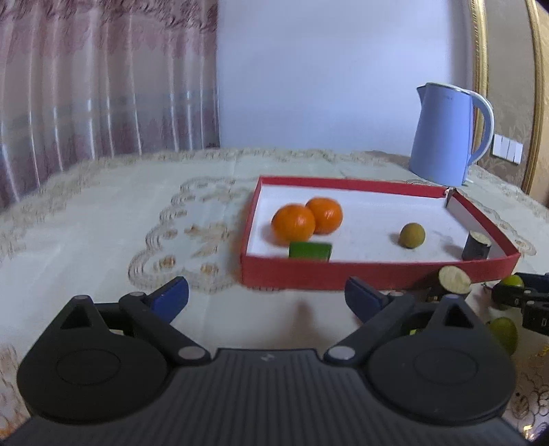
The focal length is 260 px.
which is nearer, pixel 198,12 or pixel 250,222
Should be pixel 250,222.
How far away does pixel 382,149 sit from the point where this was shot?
About 42.9 inches.
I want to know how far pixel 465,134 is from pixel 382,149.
Looks like 26.6 inches.
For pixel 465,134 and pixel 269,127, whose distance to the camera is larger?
Probably pixel 269,127.
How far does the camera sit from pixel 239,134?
Roughly 51.2 inches from the viewpoint.
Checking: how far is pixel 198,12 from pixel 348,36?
29.4 inches or so.
